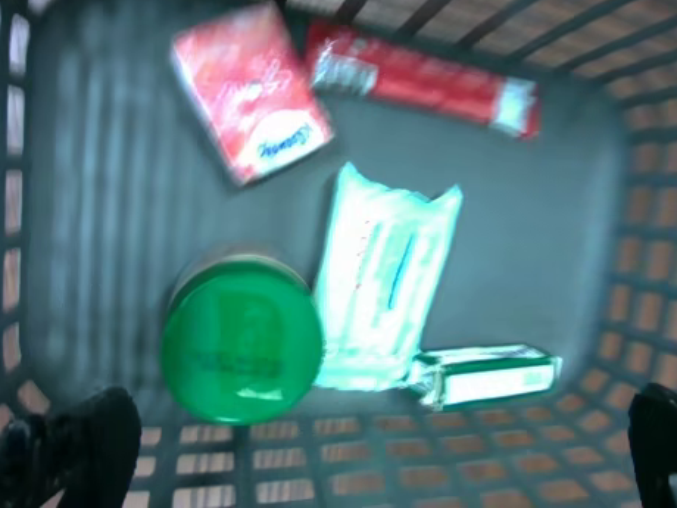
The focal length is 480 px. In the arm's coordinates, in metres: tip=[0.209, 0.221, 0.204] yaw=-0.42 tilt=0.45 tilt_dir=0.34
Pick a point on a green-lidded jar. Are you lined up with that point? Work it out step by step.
Green-lidded jar: pixel (243, 332)
Where the gripper would land: (298, 288)
Offset right in the picture ≈ -0.022 m
Offset up in the picture ≈ -0.015 m
Picture right, in the arm's axes = (cos(yaw), sin(yaw)) = (cos(-0.42), sin(-0.42)) = (0.913, -0.408)
Picture up, in the arm's axes = (-sin(yaw), cos(yaw)) = (0.408, 0.913)
Move = offset right × picture right + offset up × picture up = -0.022 × (0.913, -0.408) + (-0.015) × (0.408, 0.913) = (-0.026, -0.005) m
New position = tip + move = (0.209, 0.221) + (-0.026, -0.005) = (0.183, 0.216) m
Length of the move = √((-0.026)² + (-0.005)²) = 0.026 m
Lined up (within 0.02 m)? 0.026 ≥ 0.02, so no
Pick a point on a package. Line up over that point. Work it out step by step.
Package: pixel (390, 233)
Where the gripper would land: (298, 288)
Offset right in the picture ≈ 0.060 m
Offset up in the picture ≈ 0.015 m
Picture right, in the arm's axes = (cos(yaw), sin(yaw)) = (cos(-0.42), sin(-0.42)) = (0.913, -0.408)
Picture up, in the arm's axes = (-sin(yaw), cos(yaw)) = (0.408, 0.913)
Move = offset right × picture right + offset up × picture up = 0.060 × (0.913, -0.408) + 0.015 × (0.408, 0.913) = (0.061, -0.011) m
New position = tip + move = (0.209, 0.221) + (0.061, -0.011) = (0.270, 0.210) m
Length of the move = √(0.061² + (-0.011)²) = 0.062 m
Lined up before moving (within 0.02 m)? 0.062 ≥ 0.02, so no
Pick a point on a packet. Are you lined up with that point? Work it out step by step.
Packet: pixel (358, 65)
Where the gripper would land: (298, 288)
Offset right in the picture ≈ 0.046 m
Offset up in the picture ≈ 0.106 m
Picture right, in the arm's axes = (cos(yaw), sin(yaw)) = (cos(-0.42), sin(-0.42)) = (0.913, -0.408)
Picture up, in the arm's axes = (-sin(yaw), cos(yaw)) = (0.408, 0.913)
Move = offset right × picture right + offset up × picture up = 0.046 × (0.913, -0.408) + 0.106 × (0.408, 0.913) = (0.085, 0.078) m
New position = tip + move = (0.209, 0.221) + (0.085, 0.078) = (0.294, 0.299) m
Length of the move = √(0.085² + 0.078²) = 0.115 m
Lined up (within 0.02 m)? 0.115 ≥ 0.02, so no
